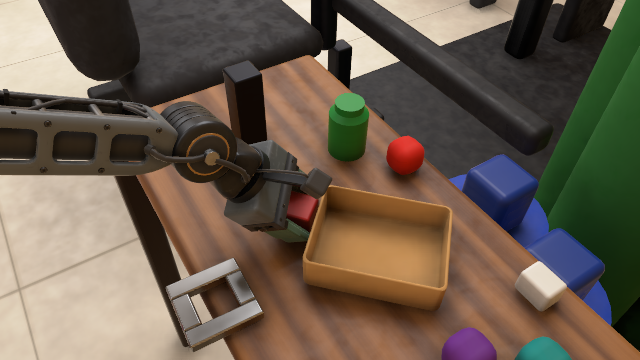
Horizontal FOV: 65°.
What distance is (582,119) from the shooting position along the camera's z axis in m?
1.211

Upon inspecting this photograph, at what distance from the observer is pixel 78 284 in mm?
1449

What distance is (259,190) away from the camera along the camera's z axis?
0.572m

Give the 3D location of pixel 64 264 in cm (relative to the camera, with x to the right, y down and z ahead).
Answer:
(-75.5, 25.0, 149.5)

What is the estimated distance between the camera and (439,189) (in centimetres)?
74.5

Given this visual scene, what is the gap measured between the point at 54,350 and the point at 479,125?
1535mm

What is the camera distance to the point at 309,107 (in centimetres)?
87.3

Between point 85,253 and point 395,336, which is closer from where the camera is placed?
point 395,336

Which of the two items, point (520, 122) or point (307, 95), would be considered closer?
point (307, 95)

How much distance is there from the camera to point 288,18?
147.7cm

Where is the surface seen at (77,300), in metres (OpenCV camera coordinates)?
(-0.677, 0.337, 1.414)

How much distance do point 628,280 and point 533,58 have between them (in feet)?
4.445

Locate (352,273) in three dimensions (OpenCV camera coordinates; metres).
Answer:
(0.038, 0.108, 0.586)

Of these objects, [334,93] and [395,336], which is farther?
[334,93]

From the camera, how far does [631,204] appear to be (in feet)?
3.110

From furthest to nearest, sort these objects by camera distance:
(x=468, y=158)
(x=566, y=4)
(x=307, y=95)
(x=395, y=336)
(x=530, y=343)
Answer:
(x=566, y=4), (x=468, y=158), (x=307, y=95), (x=395, y=336), (x=530, y=343)

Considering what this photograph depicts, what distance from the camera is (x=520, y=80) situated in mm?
2070

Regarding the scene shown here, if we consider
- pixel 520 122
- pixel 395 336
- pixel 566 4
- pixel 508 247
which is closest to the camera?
pixel 395 336

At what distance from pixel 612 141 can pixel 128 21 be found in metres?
1.041

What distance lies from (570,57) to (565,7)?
21.7cm

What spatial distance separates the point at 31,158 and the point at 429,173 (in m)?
0.532

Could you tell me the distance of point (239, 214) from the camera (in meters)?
0.579

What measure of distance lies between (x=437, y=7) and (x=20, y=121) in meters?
2.503
